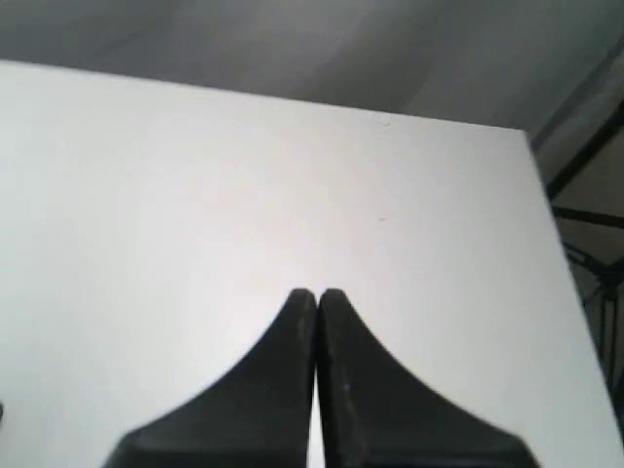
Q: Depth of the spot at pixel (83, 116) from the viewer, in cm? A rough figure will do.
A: 38 centimetres
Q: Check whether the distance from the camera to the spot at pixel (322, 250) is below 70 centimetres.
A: yes
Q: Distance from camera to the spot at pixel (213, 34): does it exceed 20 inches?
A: yes
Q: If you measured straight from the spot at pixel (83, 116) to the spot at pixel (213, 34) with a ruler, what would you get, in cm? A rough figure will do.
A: 28 centimetres
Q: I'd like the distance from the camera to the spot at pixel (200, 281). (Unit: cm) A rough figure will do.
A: 33 centimetres
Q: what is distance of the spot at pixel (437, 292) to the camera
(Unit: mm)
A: 361 millimetres
